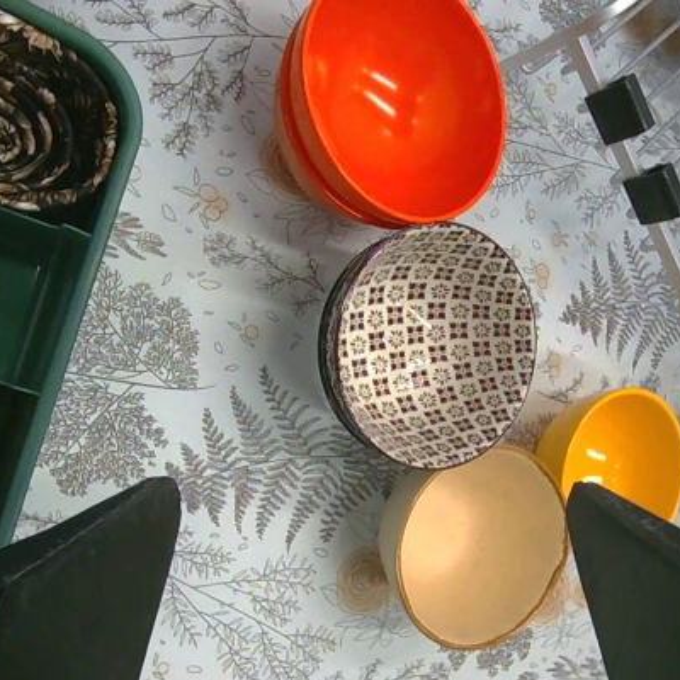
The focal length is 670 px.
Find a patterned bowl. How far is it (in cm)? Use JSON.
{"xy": [427, 332], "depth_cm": 36.5}
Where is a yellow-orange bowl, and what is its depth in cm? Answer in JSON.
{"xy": [619, 441], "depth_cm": 44.3}
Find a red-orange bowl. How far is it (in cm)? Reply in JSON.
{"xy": [400, 118], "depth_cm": 33.9}
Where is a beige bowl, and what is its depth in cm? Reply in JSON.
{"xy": [471, 534], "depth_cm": 41.0}
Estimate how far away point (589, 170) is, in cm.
45.1
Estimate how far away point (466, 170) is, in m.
0.331
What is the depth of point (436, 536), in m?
0.402
